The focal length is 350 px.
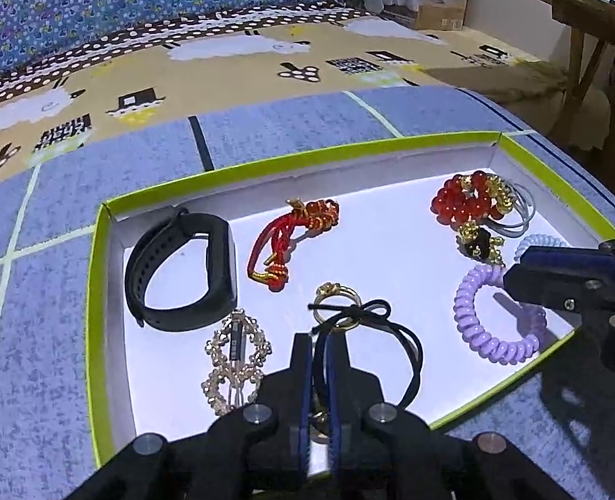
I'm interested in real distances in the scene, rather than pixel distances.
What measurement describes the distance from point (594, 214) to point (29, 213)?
1.312 ft

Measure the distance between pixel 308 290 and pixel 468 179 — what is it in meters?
0.119

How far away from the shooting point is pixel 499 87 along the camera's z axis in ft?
1.906

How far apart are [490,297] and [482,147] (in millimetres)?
132

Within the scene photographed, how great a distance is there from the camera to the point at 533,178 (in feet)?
0.710

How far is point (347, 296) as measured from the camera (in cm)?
16.2

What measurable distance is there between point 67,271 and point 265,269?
12.0 centimetres

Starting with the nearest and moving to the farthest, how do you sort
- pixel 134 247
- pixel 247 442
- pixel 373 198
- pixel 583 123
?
pixel 247 442 < pixel 134 247 < pixel 373 198 < pixel 583 123

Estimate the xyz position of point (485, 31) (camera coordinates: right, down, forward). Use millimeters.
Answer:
(686, -853, 1060)

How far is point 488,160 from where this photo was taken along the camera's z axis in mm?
248

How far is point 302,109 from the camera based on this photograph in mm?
303

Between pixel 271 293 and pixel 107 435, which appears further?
pixel 271 293

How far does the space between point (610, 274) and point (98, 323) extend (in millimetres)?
217

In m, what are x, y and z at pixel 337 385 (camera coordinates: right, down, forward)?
(0.008, 0.036, 0.089)

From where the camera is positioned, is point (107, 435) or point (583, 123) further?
point (583, 123)

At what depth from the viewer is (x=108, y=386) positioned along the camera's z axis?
0.110 meters

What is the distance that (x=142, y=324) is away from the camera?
0.149 m

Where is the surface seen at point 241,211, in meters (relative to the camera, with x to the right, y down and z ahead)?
(-0.038, -0.022, 0.199)

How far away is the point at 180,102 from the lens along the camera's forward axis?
500 mm

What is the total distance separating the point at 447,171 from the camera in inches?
9.43

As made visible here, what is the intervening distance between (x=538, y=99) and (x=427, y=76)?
0.267 meters

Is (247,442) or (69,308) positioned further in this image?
(69,308)

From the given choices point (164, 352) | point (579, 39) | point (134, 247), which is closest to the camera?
point (164, 352)
